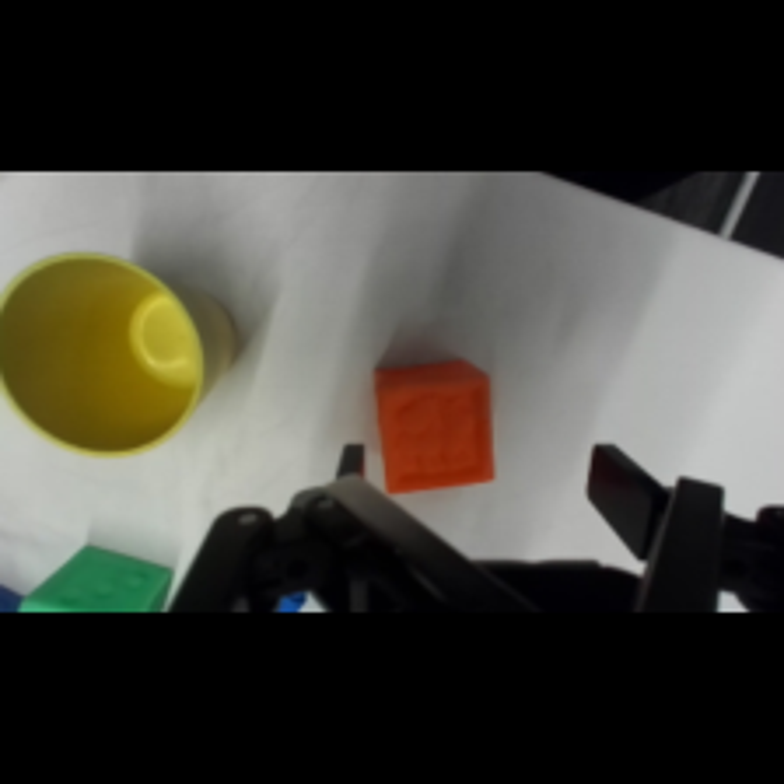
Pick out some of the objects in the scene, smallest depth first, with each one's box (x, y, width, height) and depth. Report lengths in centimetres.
orange block: [374, 360, 120, 134]; 20.4 cm
yellow cup: [0, 252, 234, 203]; 21.0 cm

